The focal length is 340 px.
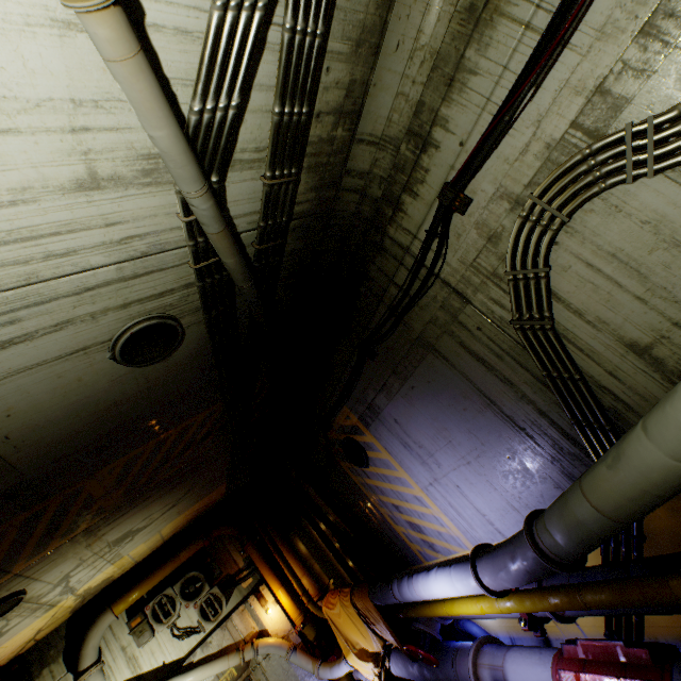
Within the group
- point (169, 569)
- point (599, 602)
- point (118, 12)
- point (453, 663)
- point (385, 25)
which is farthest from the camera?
point (169, 569)

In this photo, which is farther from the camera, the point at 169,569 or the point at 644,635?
the point at 169,569

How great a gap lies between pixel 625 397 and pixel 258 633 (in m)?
12.5

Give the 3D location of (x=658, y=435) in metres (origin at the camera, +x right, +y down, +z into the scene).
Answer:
(2.36, 0.71, 2.53)

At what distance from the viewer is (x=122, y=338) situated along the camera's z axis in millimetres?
3760

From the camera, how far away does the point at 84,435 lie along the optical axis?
4.61 meters

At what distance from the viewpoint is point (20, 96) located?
2.02 meters

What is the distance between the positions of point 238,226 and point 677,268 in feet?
13.9

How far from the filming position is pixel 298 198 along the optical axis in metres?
4.23

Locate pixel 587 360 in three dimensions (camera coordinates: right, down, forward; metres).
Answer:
(2.71, 0.22, 3.73)

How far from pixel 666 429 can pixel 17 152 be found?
15.8ft

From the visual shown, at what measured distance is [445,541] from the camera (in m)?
6.98

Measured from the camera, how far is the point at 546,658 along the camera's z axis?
4.84 metres

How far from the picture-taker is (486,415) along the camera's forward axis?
196 inches

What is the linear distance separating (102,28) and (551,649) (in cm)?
818

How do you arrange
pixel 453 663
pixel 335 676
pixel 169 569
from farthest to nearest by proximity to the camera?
pixel 169 569 → pixel 335 676 → pixel 453 663

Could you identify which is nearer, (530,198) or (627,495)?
(627,495)

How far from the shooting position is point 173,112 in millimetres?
2430

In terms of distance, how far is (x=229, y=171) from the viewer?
3314 millimetres

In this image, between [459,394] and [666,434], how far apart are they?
2.77m

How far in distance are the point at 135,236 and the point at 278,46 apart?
2.04 m

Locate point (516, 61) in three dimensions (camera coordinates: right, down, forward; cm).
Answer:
(162, -257, 313)

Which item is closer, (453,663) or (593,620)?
(593,620)
